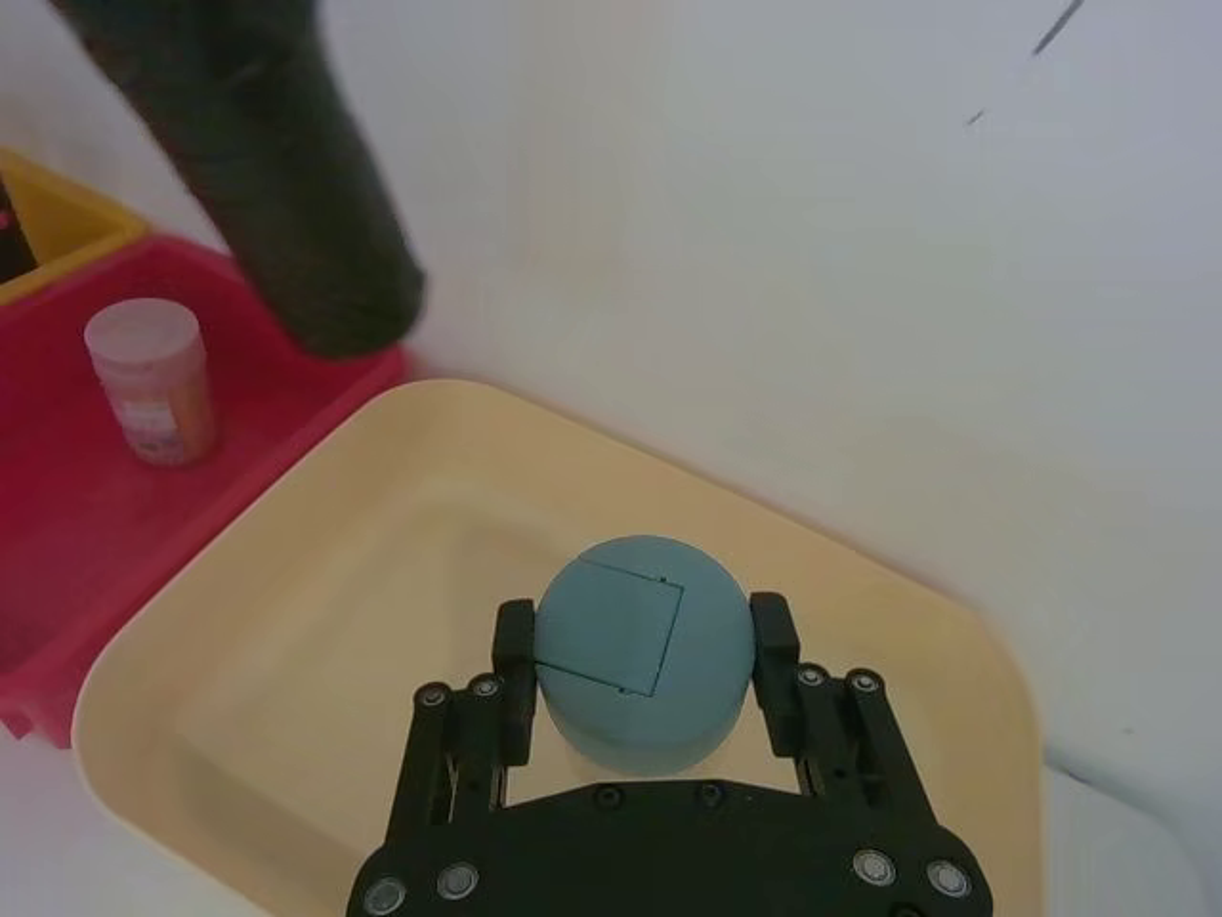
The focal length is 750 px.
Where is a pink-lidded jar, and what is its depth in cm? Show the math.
Pixel: (146, 344)
Edge pixels: (131, 300), (185, 463)
Size in pixels = √((185 − 131)² + (463 − 300)²) = 172 px
Real size ≈ 8.9 cm
Distance = focal length × real size / size in pixels = 750 × 8.9 / 172 = 38.8 cm
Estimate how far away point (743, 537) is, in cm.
39.0
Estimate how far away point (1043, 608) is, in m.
0.364
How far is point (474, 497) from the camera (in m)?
0.435
